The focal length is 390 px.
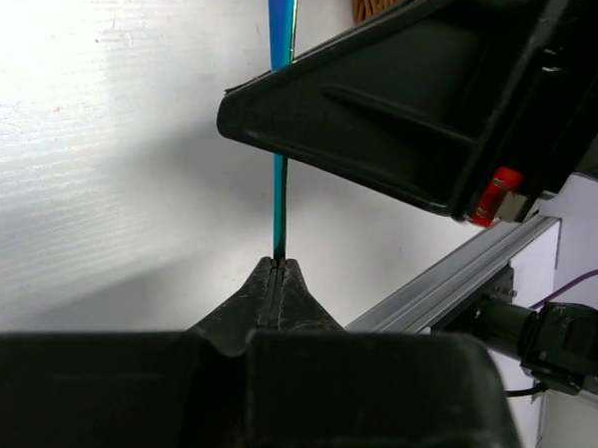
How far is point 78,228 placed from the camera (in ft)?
0.607

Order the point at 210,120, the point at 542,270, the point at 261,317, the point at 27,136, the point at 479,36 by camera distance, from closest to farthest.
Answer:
the point at 261,317 < the point at 479,36 < the point at 27,136 < the point at 210,120 < the point at 542,270

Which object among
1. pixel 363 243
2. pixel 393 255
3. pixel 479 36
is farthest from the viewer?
pixel 393 255

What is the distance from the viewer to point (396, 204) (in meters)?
0.354

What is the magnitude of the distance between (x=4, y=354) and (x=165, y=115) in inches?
7.44

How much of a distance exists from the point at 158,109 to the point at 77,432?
19.5 centimetres

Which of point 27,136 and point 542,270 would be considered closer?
point 27,136

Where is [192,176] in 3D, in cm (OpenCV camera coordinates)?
(-5.9, -2.7, 22.0)

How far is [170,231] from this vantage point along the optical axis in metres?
0.216

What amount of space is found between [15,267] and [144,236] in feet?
0.191

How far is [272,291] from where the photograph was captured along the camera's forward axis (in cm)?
10.7

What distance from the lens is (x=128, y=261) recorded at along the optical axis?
0.668 ft

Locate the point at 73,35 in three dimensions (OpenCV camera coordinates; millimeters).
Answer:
(-99, -83, 170)

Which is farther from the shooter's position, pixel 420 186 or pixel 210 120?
pixel 210 120

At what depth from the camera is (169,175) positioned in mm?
210

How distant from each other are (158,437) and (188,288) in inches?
8.10

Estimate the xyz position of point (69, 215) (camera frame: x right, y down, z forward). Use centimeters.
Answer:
(-10.7, -0.4, 18.2)

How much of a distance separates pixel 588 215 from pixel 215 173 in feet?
2.115

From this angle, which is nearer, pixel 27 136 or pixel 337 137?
pixel 337 137

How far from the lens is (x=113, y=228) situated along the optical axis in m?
0.196

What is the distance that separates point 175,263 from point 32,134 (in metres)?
0.094

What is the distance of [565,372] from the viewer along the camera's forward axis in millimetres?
389

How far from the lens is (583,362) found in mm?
374
